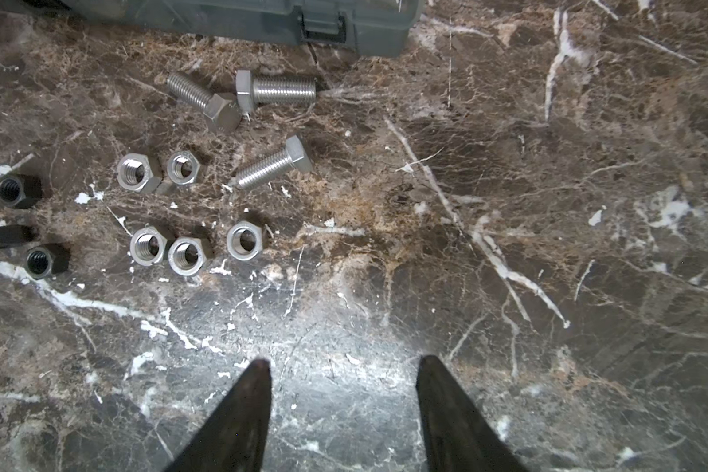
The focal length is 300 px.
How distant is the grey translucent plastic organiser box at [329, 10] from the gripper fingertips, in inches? 6.4
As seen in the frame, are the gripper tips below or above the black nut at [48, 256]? Below.
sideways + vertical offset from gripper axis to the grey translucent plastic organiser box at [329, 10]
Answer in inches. 0.4 left, 4.0 up
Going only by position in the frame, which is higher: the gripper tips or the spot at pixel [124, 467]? The gripper tips.
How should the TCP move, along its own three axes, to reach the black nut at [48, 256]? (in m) 0.200 left, 0.031 down, 0.101 forward
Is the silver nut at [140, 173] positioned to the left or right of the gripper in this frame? left
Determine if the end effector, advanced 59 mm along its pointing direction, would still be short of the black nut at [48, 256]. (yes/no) Yes.
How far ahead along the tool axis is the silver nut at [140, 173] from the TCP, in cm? 13.4
